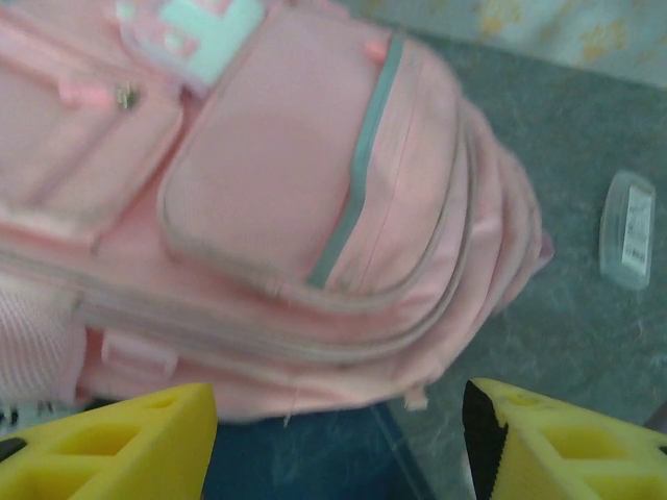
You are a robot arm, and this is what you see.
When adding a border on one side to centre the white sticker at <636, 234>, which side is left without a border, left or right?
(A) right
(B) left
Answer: B
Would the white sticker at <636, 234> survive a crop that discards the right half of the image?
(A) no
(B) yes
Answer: A
